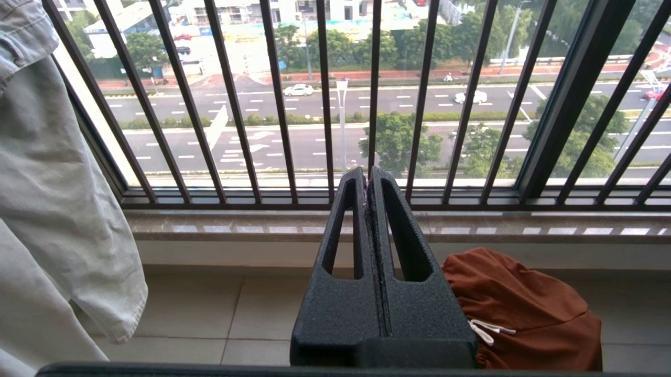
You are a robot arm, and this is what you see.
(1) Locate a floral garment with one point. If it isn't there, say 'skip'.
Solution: skip
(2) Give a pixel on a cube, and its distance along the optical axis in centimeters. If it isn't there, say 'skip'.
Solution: skip
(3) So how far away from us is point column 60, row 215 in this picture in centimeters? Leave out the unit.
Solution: 55.8
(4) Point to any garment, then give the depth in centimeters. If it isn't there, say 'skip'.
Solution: column 523, row 309, 76.6cm
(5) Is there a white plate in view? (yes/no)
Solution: no
